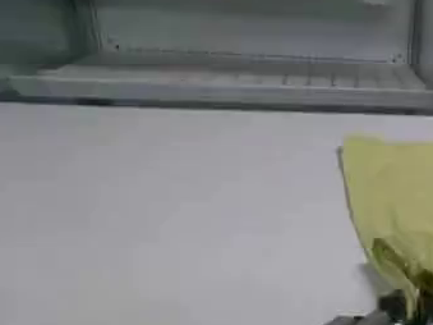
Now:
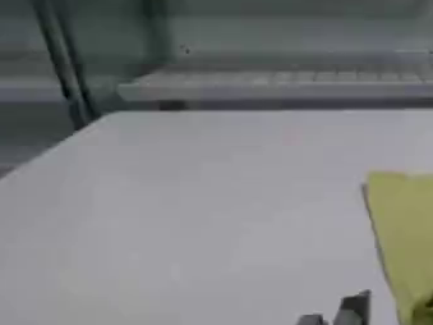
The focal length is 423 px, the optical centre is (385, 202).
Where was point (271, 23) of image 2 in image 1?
[216, 20]
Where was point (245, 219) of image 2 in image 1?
[37, 265]
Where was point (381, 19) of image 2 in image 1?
[340, 22]
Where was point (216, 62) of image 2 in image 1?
[148, 59]
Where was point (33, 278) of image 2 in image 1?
out of view
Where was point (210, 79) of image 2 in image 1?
[132, 76]
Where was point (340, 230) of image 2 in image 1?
[188, 288]
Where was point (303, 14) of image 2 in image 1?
[252, 12]
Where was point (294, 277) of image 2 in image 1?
out of view
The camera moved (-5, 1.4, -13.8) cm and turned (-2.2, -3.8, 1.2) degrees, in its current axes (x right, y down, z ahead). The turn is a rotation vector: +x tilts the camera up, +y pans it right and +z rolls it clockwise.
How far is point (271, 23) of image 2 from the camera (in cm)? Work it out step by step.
Match in image 1: (216, 20)
Lens distortion: small
Without the rotation = (216, 20) rotated by (2.2, 3.8, -1.2) degrees = (241, 8)
Parallax in x = 241 − 271 = -30 px
Pixels from centre = 241 − 385 = -144 px
Depth = (focal length × move right − pixels from centre × move ahead) / parallax = (423 × (-5) − (-144) × (-13.8)) / (-30) = (-2115 − 1987.2) / (-30) = -4102.2 / (-30) = 136.7 cm
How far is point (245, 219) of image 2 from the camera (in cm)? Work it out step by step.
Match in image 1: (37, 265)
Lens distortion: too large to triangulate
Depth by eye ≈ 38.4 cm
